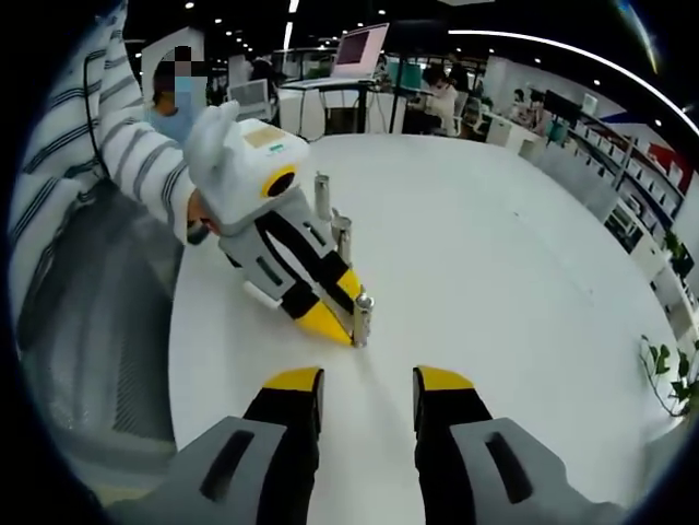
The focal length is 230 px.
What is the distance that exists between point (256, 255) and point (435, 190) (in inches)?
13.98

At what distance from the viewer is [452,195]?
40.0 centimetres

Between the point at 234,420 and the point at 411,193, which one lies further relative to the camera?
the point at 411,193

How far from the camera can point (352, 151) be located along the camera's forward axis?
0.52 m

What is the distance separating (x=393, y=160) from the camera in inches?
19.37

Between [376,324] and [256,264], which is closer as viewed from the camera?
[256,264]

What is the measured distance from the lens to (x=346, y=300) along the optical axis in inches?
7.67

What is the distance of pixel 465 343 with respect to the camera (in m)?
0.20

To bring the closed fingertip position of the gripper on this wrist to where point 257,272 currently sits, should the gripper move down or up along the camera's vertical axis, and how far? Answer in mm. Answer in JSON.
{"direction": "up", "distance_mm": 58}

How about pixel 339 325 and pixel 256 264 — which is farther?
pixel 339 325

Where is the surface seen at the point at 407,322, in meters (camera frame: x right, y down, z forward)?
(0.045, 0.053, 0.216)

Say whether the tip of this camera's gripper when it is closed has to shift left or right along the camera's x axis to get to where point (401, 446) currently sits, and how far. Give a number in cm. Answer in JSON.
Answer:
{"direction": "right", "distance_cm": 2.7}

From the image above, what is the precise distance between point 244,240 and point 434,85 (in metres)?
2.40

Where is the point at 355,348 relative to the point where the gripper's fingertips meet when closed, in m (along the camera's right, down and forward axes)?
(-0.009, 0.009, 0.069)

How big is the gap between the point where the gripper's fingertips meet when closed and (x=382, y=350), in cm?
7.2

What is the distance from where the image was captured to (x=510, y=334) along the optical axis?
0.684 ft

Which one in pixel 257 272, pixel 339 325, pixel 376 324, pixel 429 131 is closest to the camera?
pixel 257 272

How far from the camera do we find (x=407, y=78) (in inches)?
53.70

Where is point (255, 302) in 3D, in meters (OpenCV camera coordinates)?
(-0.108, 0.036, 0.217)

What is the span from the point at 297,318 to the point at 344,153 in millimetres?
447

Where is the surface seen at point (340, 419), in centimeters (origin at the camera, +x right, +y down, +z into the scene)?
(-1.6, 11.7, 15.1)

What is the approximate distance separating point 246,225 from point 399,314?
0.16 m

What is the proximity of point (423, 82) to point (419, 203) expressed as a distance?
178.7 cm

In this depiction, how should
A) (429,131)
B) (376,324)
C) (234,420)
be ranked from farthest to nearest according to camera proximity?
(429,131), (376,324), (234,420)

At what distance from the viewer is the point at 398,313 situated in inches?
8.74

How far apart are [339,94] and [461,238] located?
1939 mm

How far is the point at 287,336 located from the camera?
0.20m
